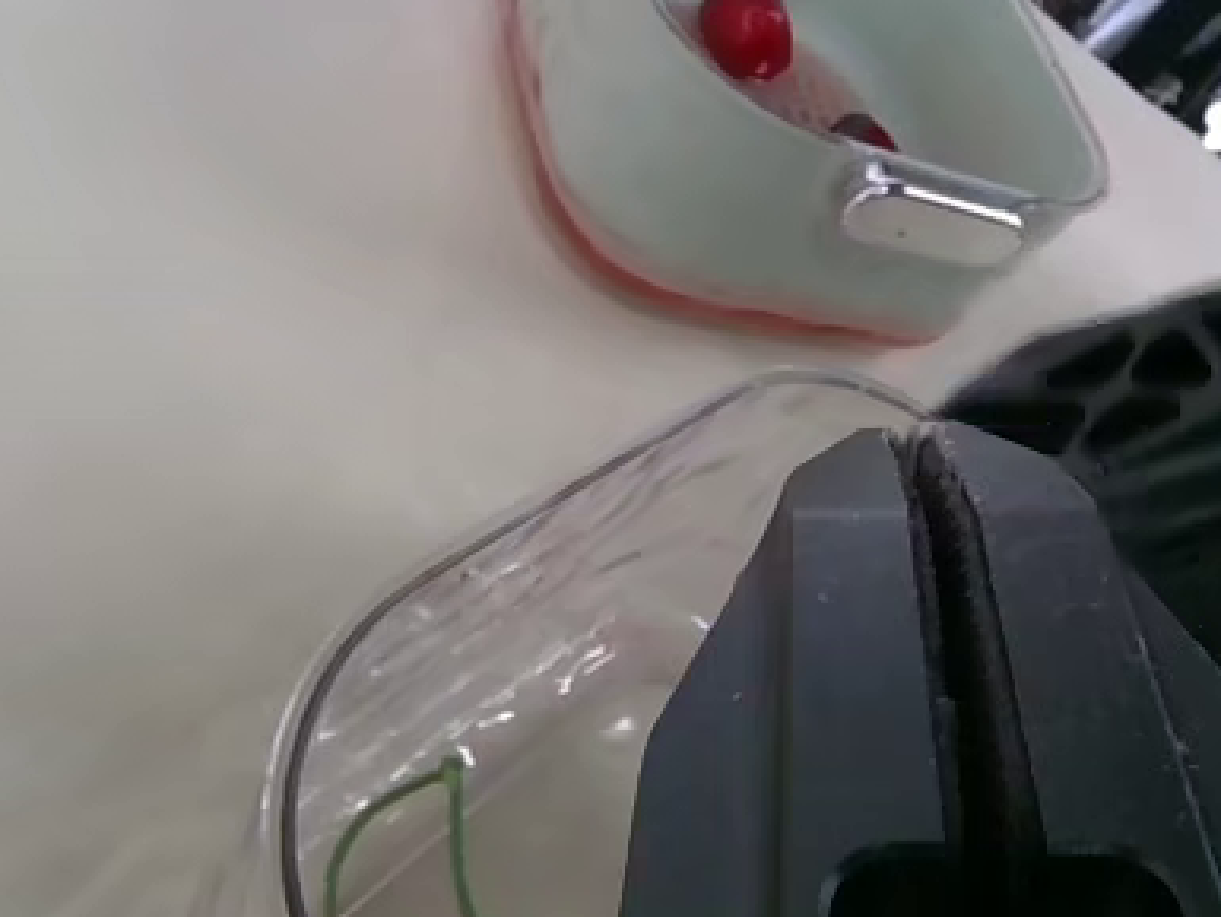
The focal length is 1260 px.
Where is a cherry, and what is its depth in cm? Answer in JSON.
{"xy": [746, 26], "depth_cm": 36.9}
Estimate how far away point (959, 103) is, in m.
0.40
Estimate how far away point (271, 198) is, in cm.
27.4
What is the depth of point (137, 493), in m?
0.22
